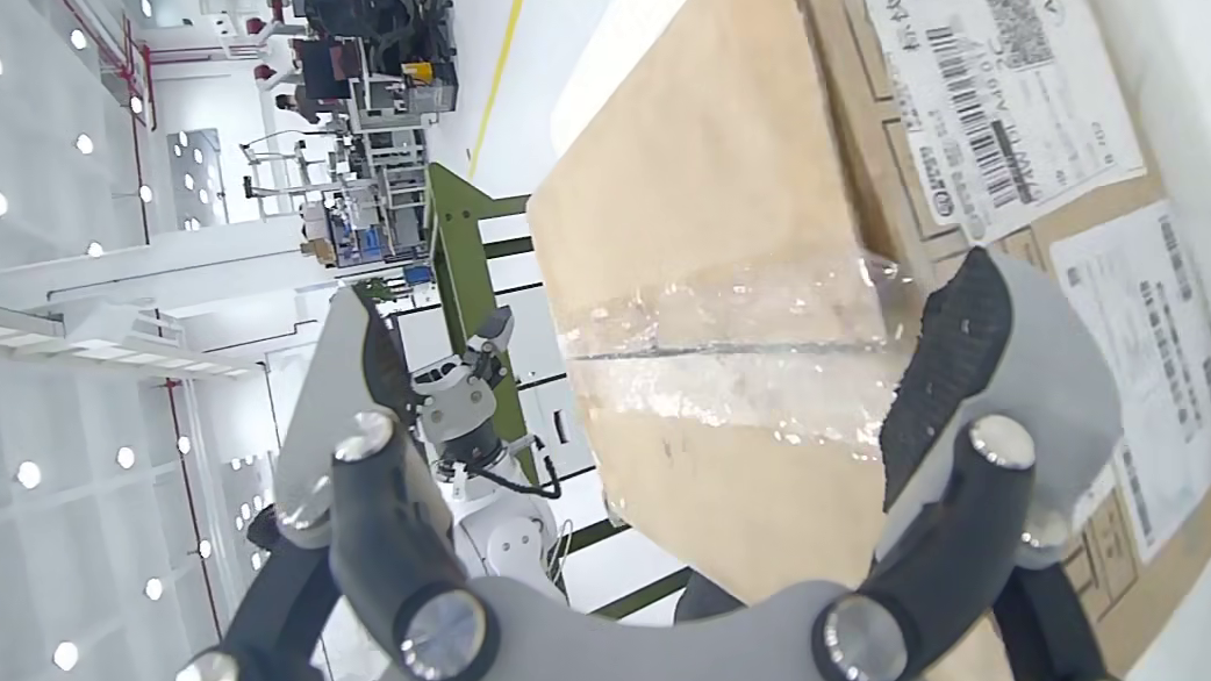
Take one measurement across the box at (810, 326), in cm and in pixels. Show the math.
Physical span ~ 32.7 cm
Opposite edges: (577, 394), (1173, 221)
Apparent span = sqrt((1173 - 577)**2 + (394 - 221)**2) = 621 px
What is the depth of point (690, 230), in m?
0.208
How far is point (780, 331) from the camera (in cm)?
17.5
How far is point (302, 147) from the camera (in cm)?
526.5
